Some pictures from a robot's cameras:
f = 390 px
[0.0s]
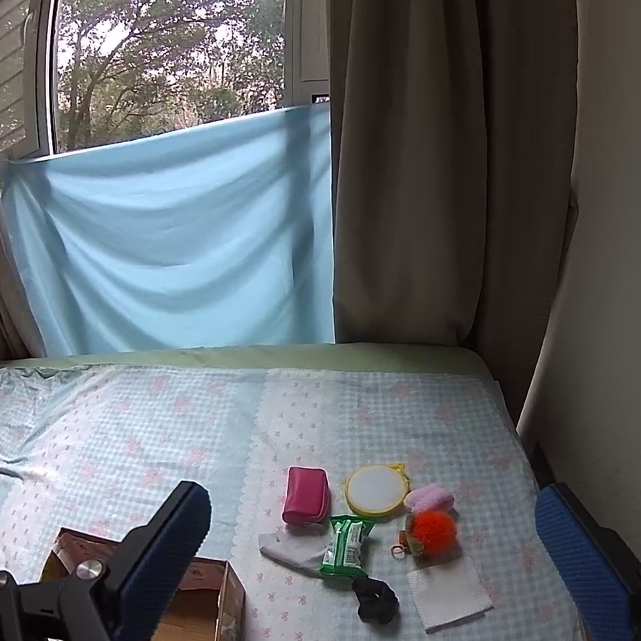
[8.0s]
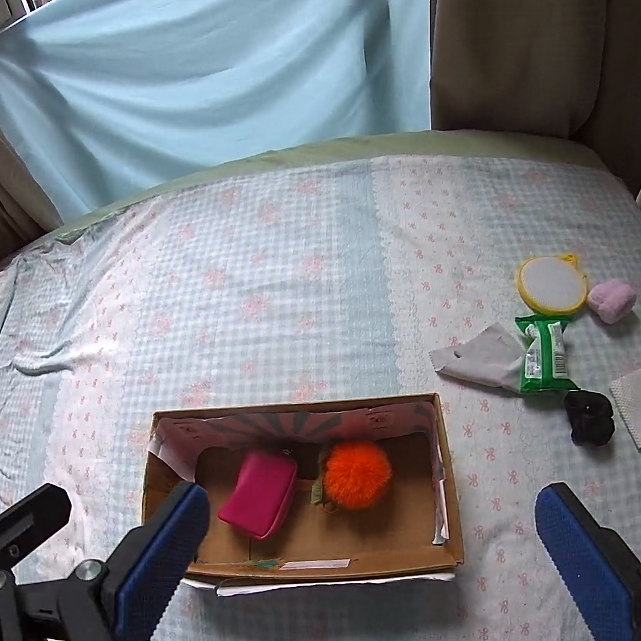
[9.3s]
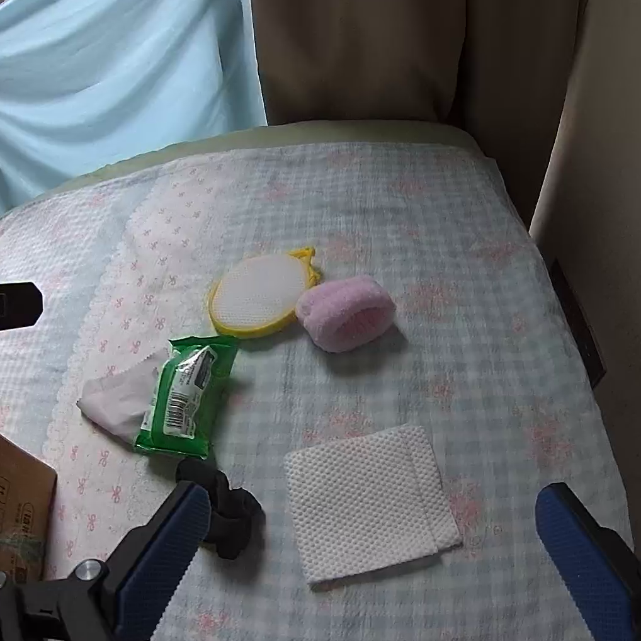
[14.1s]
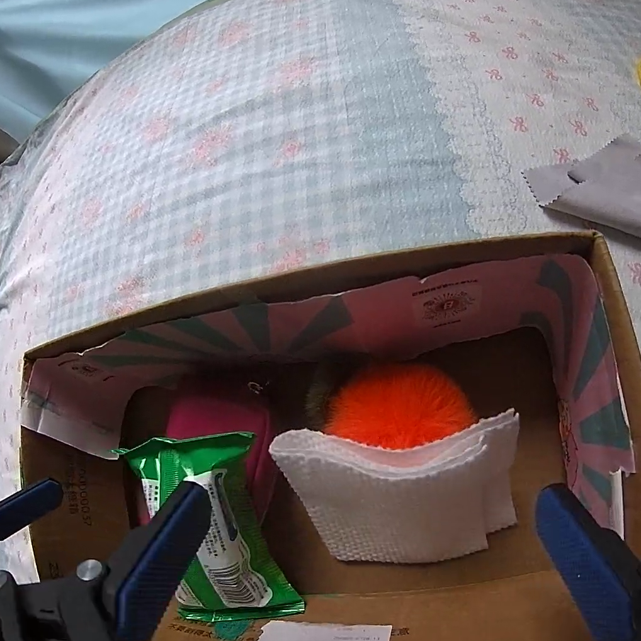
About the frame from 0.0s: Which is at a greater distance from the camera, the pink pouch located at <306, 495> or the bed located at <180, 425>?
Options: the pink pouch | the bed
the bed
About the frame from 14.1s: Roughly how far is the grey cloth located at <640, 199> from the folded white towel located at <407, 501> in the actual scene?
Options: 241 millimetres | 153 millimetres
241 millimetres
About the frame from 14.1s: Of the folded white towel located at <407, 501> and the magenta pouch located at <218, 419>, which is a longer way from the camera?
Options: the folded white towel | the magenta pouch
the magenta pouch
